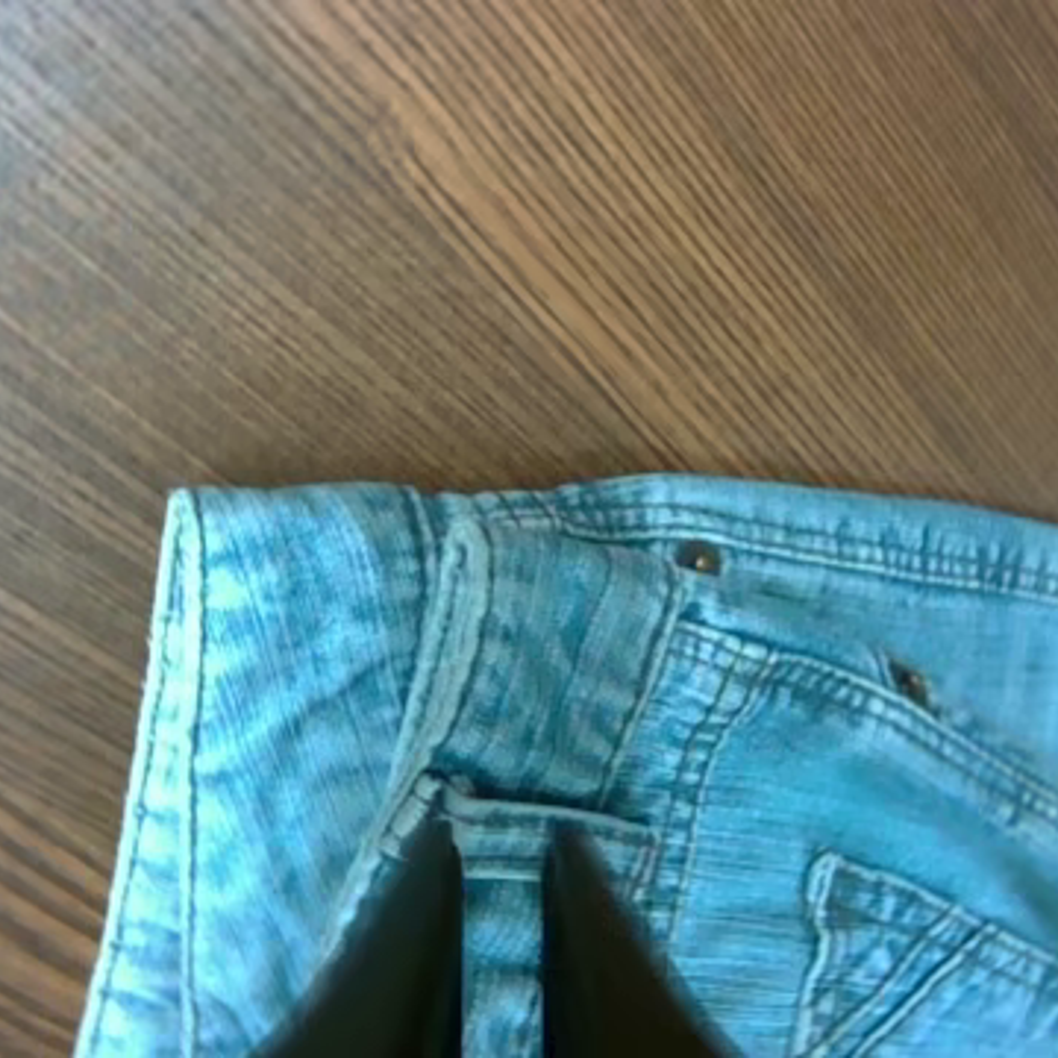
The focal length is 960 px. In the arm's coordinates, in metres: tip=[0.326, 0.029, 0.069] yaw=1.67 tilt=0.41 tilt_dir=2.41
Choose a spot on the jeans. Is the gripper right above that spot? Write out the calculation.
Jeans: at (994, 777)
Going straight down, the gripper lands at: (375, 651)
Gap right in the image ≈ 0.144 m
Gap up in the image ≈ -0.045 m
Image right, in the arm's axes = (cos(yaw), sin(yaw)) = (cos(1.67), sin(1.67)) = (-0.099, 0.995)
Image up, in the arm's axes = (-sin(yaw), cos(yaw)) = (-0.995, -0.099)
Move = gap right × image right + gap up × image up = 0.144 × (-0.099, 0.995) + (-0.045) × (-0.995, -0.099) = (0.031, 0.148) m
Goal = tip + move = (0.326, 0.029) + (0.031, 0.148) = (0.357, 0.177) m
Length of the move = √(0.031² + 0.148²) = 0.151 m
Lined up (within 0.02 m)? 0.151 ≥ 0.02, so no
